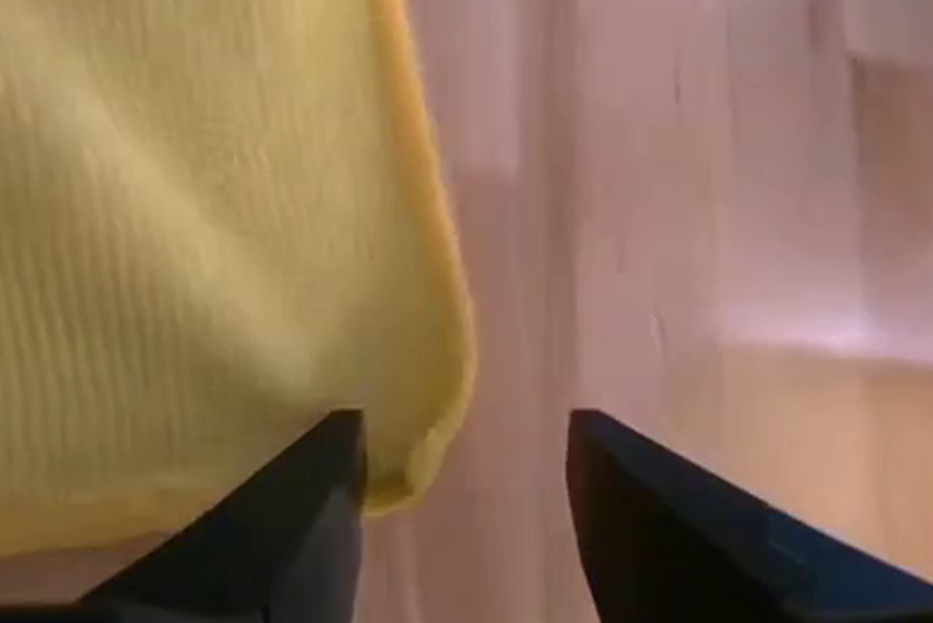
The end effector points straight at the yellow towel near [39, 225] after shifting 2 in left and 1 in up.
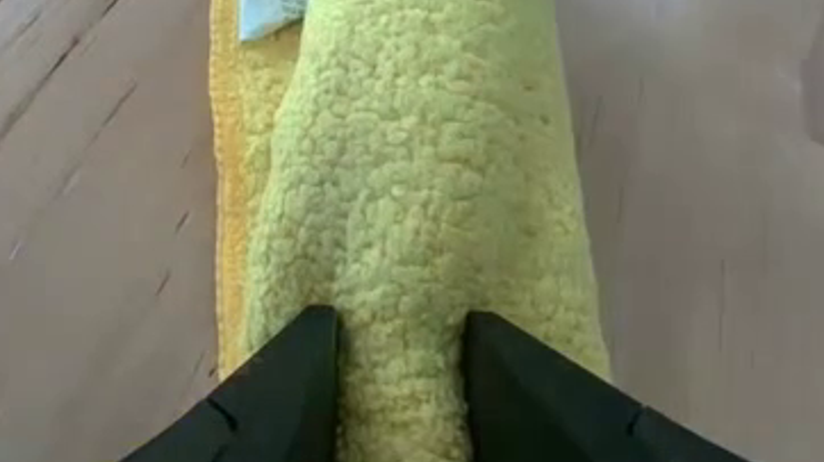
The end effector points straight at the yellow towel near [394, 142] after shifting 0 in left and 1 in up.
